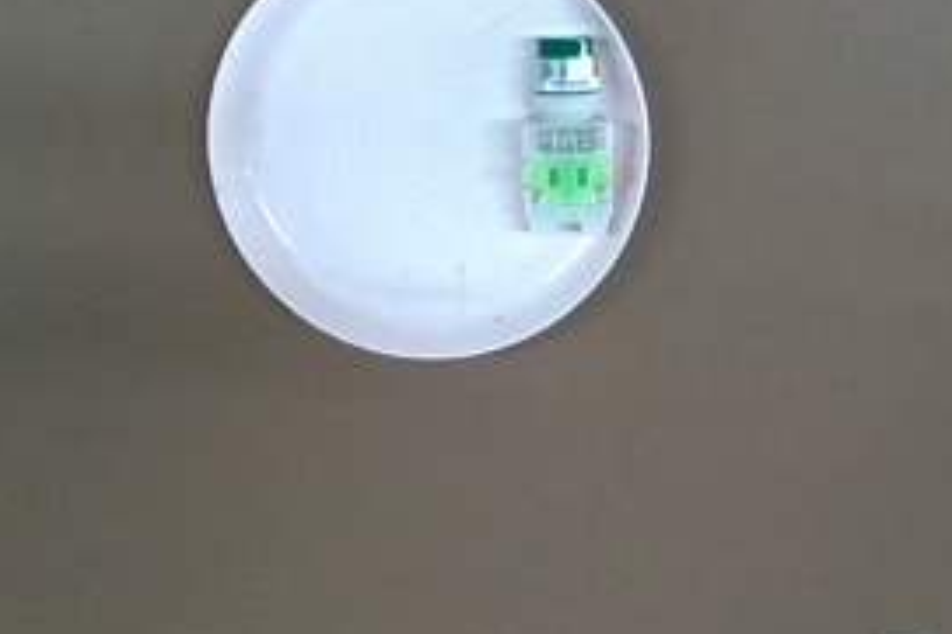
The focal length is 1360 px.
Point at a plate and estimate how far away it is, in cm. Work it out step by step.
Location: (376, 78)
Edges: (208, 141), (649, 141)
Size in pixels = 649 - 208 = 441 px
Real size ≈ 18.6 cm
Distance from the camera = focal length · real size / size in pixels = 1360 · 18.6 / 441 = 57.4 cm
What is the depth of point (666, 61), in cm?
57.5
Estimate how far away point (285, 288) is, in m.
0.581
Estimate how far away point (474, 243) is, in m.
0.588
